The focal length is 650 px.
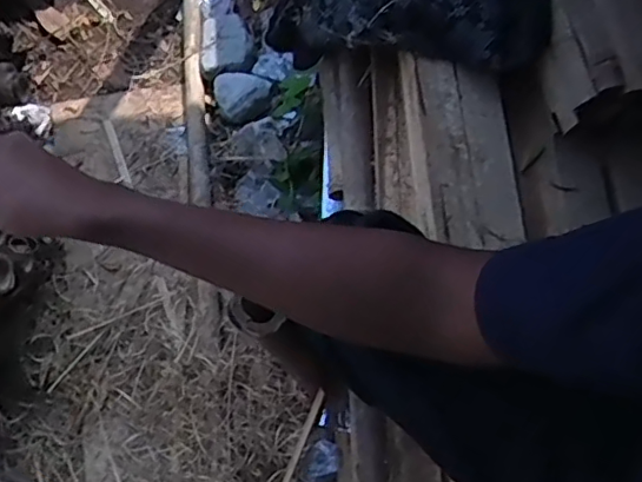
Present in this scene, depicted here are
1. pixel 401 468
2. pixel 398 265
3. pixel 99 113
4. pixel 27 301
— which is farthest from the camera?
pixel 99 113

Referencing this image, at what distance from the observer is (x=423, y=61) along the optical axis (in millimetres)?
787

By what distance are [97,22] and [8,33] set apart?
0.814ft

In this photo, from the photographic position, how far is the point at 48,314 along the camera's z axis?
1.51 meters

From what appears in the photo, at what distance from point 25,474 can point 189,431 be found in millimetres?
371

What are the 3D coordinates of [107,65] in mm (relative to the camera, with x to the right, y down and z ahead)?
(-600, -494, 1842)

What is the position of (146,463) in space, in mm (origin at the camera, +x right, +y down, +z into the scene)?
(-372, 475, 1393)

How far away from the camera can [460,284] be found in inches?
16.52

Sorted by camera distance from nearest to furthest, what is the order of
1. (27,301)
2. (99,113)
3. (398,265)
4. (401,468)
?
(398,265), (401,468), (27,301), (99,113)

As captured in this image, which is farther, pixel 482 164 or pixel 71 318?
pixel 71 318

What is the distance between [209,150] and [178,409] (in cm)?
66.0

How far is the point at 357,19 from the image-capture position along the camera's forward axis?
787 millimetres

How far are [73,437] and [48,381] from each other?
0.462ft

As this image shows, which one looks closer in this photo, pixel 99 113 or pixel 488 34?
pixel 488 34

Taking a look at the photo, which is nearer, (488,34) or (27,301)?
(488,34)

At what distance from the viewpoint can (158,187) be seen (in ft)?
5.54

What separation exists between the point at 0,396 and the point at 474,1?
1295 mm

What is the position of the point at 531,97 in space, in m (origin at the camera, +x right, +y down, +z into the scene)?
(0.242, -0.165, 0.751)

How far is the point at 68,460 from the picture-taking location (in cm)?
141.8

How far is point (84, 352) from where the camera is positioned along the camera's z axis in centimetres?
150.1

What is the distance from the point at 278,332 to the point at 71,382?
1.10 m

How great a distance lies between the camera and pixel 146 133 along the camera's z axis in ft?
5.69

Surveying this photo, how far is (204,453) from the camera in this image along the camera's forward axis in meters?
1.37
